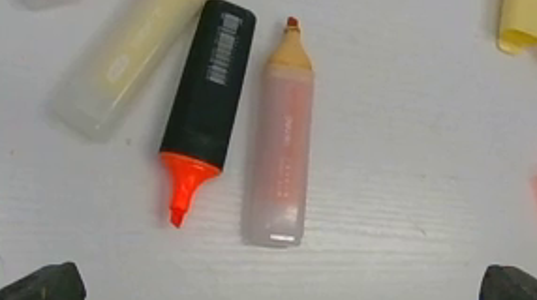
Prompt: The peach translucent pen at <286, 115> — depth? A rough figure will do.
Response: Approx. 32 cm.

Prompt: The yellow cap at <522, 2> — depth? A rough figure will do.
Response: Approx. 38 cm.

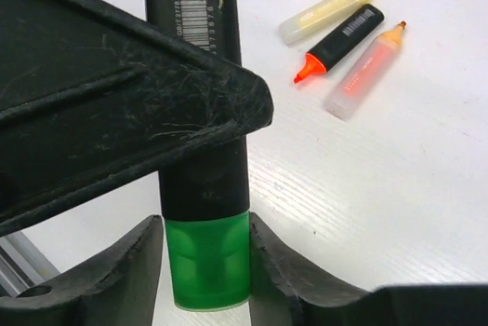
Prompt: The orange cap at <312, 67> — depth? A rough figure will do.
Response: Approx. 33 cm.

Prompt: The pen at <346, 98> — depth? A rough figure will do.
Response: Approx. 32 cm.

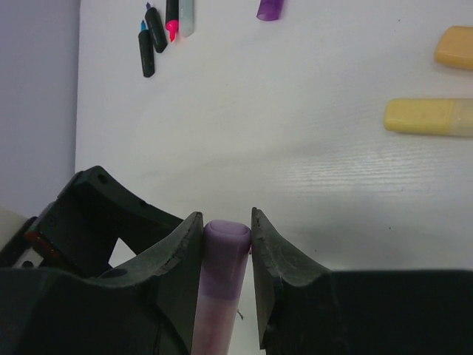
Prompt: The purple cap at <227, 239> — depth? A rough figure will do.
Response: Approx. 14 cm.

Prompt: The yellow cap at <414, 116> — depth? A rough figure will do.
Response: Approx. 20 cm.

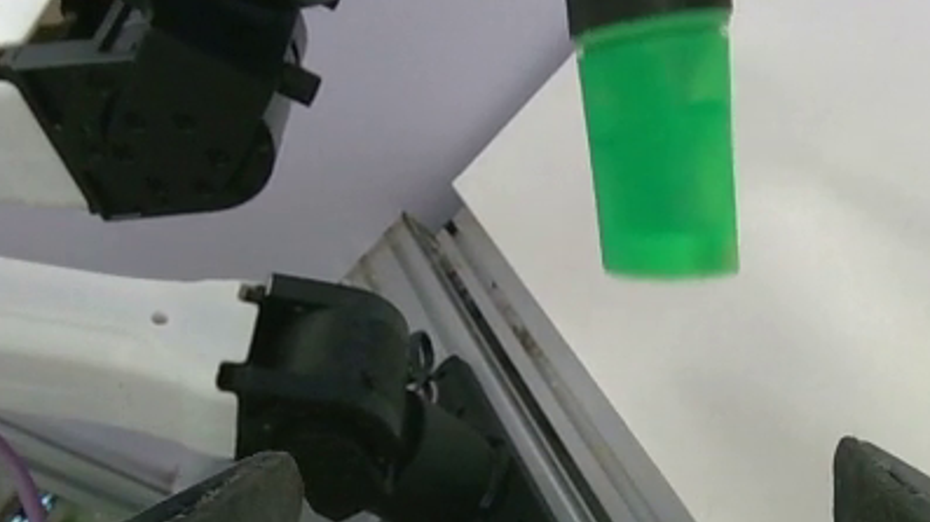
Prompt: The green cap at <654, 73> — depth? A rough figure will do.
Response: Approx. 11 cm.

